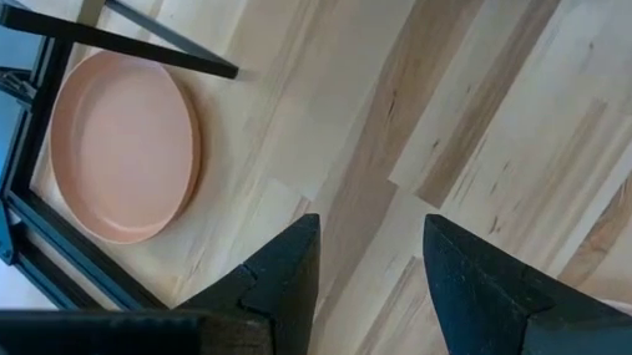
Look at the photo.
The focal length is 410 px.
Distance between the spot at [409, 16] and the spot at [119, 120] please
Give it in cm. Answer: Just about 30 cm.
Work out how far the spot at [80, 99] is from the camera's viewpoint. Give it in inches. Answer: 17 in, roughly.
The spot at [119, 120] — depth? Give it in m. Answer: Estimated at 0.41 m.
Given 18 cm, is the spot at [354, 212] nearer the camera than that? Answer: No
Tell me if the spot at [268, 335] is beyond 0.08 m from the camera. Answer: No
